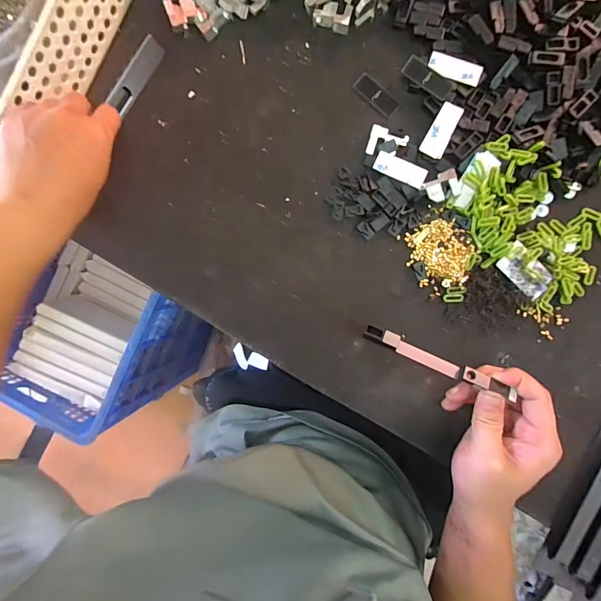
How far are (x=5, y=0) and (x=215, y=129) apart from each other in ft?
0.755

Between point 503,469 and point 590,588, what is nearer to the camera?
point 503,469

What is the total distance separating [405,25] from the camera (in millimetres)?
355

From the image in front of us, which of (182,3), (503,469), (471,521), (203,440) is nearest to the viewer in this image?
(503,469)

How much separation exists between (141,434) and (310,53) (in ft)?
3.900

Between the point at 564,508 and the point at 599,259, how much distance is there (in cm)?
24.8

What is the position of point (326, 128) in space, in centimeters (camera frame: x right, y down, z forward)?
(2.7, -17.7, 36.9)

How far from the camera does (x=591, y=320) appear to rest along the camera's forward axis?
35.4cm

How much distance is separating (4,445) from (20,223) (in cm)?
122.3

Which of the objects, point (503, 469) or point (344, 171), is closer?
point (503, 469)

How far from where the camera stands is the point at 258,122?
377mm

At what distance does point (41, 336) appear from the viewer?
0.708 m

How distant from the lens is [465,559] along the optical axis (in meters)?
0.340

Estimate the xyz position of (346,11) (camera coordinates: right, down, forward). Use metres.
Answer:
(0.046, -0.290, 0.358)

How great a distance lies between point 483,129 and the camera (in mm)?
345

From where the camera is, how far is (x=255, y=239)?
15.05 inches

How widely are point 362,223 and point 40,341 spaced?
2.262 ft

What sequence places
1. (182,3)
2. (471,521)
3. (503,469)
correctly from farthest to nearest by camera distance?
(182,3), (471,521), (503,469)

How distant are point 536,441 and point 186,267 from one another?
363 mm

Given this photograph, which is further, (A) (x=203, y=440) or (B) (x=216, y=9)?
(A) (x=203, y=440)

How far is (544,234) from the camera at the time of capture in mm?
353

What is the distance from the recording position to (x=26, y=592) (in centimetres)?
18.7

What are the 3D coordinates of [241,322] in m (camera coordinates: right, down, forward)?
(-0.064, 0.024, 0.386)
